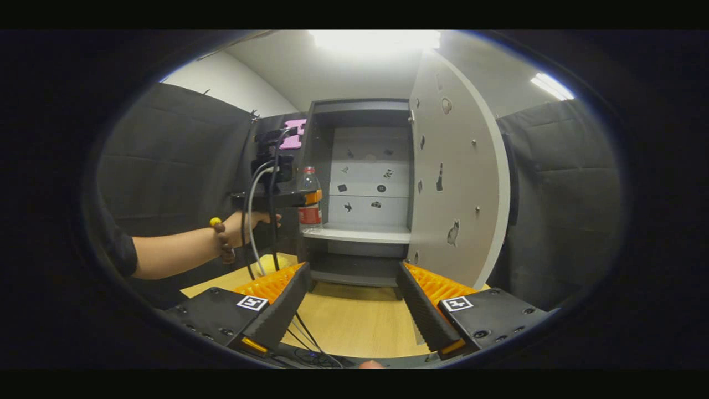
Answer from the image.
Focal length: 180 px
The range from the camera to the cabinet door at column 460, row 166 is 21.3 centimeters.
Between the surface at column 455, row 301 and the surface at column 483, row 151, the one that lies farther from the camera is the surface at column 483, row 151.
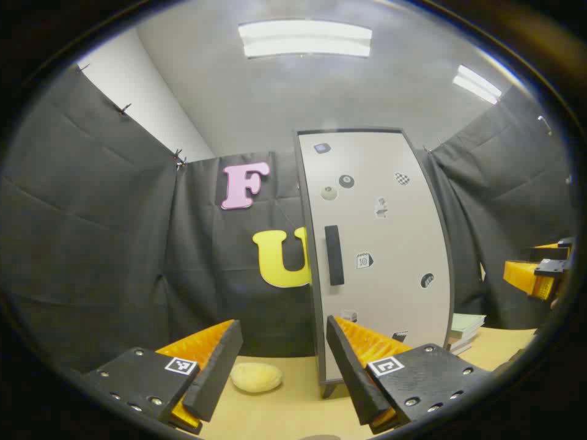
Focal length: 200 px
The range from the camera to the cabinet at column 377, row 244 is 49.9 centimeters.
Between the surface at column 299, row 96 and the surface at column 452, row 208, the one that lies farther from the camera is the surface at column 299, row 96.
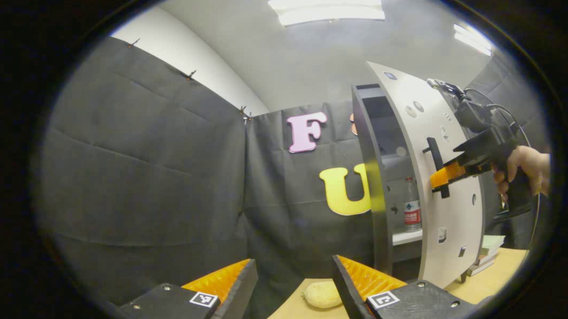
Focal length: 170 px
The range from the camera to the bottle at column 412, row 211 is 48.8 centimeters.
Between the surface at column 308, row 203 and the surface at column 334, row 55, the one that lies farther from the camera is the surface at column 334, row 55.
